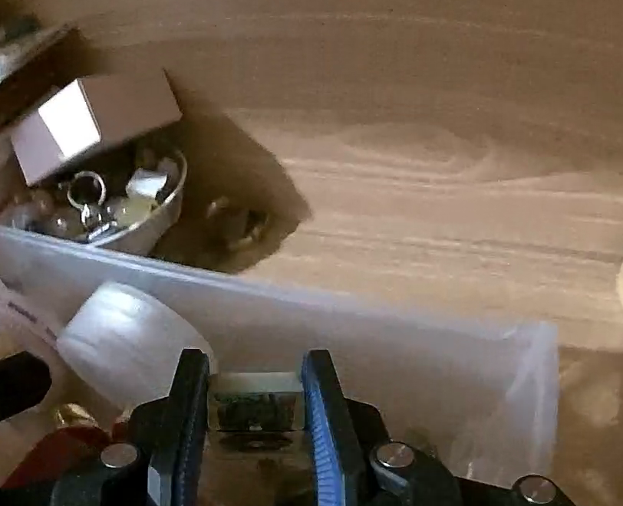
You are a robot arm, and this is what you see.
Operator: Which is the more faraway one, pixel (51,187) or pixel (288,173)?
Robot: pixel (288,173)
Operator: So how far away from us is pixel (324,229) in this picture? (in meters) Leave out the unit.
Robot: 0.29
Operator: How far is pixel (420,131) located from pixel (51,187)? (in meters) Leave out the unit.
Robot: 0.20
Operator: Assess if pixel (193,477) is at a larger distance from the camera than pixel (618,363). Yes or no?
Robot: No.
Operator: Which is at a greater distance from the camera, pixel (420,131) or pixel (565,462)?
Robot: pixel (420,131)
Operator: How far are pixel (324,229) and pixel (565,462) from each other? (in meters) Leave out the unit.
Robot: 0.19
